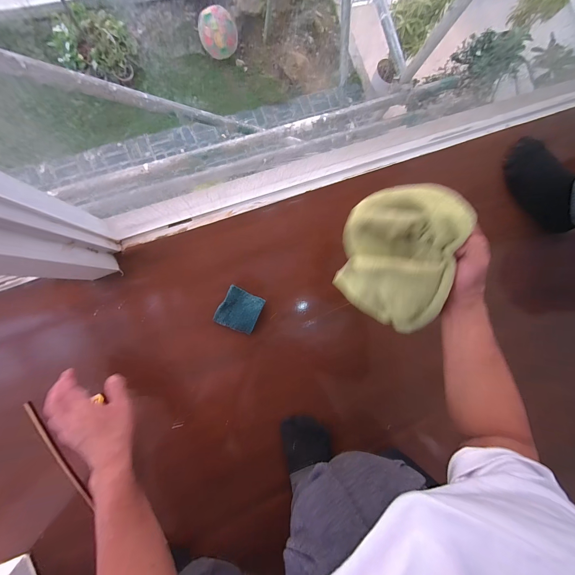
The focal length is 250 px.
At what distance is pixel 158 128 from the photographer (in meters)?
2.214

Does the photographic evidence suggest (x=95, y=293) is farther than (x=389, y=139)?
No

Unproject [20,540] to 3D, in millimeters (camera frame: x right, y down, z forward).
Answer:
(-518, 492, 494)

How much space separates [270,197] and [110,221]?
27.7 cm

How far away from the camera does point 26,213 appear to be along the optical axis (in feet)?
0.819

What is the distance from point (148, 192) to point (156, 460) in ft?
3.070

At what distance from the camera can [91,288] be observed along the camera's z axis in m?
0.427

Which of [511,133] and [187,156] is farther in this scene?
[187,156]

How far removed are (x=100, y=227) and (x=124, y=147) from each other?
2.446 metres

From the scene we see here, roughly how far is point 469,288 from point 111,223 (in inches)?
21.51

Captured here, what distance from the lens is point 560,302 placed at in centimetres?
89.4

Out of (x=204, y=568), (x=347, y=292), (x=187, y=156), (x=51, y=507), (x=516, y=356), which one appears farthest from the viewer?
(x=516, y=356)

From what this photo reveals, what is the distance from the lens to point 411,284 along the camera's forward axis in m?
0.332

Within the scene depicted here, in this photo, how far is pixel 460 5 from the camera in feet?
2.914

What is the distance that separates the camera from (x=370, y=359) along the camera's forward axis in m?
0.656

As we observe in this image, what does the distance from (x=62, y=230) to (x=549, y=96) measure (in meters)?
1.015

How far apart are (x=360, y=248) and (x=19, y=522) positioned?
830 mm

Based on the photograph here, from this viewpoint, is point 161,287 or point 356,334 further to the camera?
point 356,334

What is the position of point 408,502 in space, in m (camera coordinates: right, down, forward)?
(0.083, 0.148, 0.175)

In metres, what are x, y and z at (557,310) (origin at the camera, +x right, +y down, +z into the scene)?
(0.975, 0.083, 0.917)

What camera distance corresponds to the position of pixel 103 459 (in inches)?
12.08

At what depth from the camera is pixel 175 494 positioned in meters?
0.494

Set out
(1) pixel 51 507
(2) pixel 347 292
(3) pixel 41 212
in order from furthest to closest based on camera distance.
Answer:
(1) pixel 51 507 → (2) pixel 347 292 → (3) pixel 41 212
